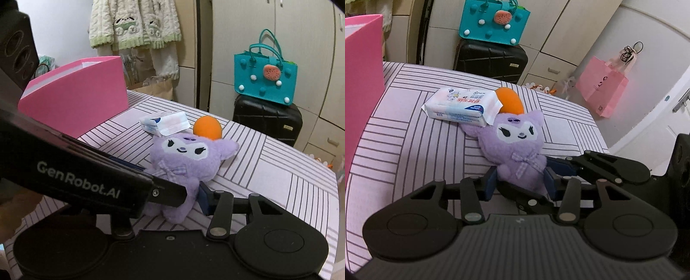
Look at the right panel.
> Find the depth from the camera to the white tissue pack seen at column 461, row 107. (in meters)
0.157 meters
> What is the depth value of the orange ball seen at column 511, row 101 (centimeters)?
19.9 centimeters
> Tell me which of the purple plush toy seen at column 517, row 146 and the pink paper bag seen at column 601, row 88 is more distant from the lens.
the pink paper bag
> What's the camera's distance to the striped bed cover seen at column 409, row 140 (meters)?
0.146 meters
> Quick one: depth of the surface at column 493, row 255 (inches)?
1.5 inches
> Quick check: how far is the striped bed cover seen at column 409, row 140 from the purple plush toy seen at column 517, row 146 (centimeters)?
11.8 centimeters
